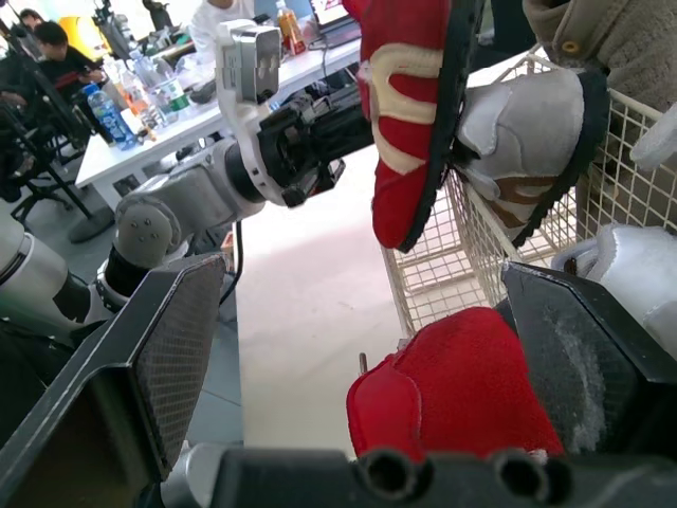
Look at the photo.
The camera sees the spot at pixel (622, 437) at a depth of 0.062 metres.
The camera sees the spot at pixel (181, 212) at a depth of 0.306 metres.
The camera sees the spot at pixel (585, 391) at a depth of 0.069 metres.
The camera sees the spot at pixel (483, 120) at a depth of 0.187 metres.
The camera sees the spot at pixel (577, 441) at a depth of 0.071 metres.
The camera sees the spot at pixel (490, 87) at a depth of 0.191 metres.
